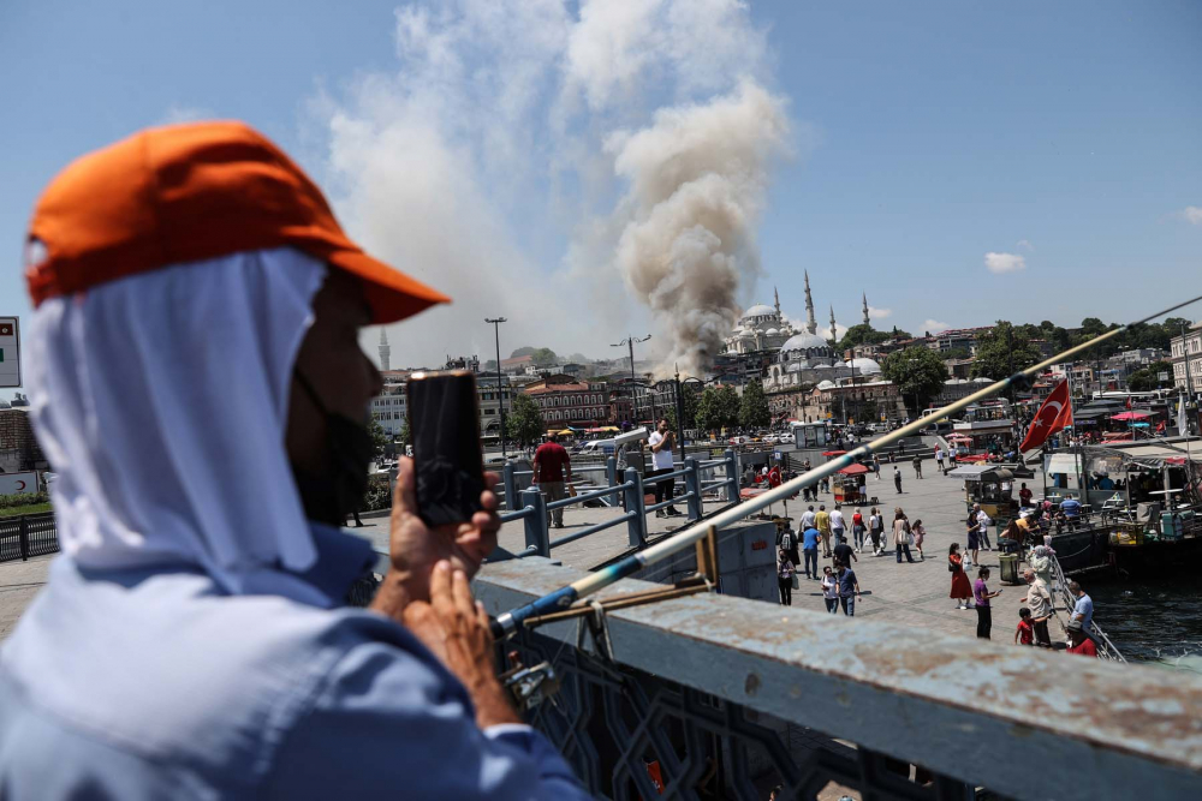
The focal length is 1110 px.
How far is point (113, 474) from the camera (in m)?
0.66
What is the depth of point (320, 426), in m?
0.76
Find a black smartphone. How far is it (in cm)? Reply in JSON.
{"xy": [446, 446], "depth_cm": 93.9}
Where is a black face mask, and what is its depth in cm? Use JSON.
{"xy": [338, 467], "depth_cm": 77.6}
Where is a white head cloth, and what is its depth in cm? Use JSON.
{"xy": [178, 417], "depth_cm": 65.2}
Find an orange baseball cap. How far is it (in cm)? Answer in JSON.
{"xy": [195, 215], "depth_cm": 66.9}
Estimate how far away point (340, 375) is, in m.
0.77
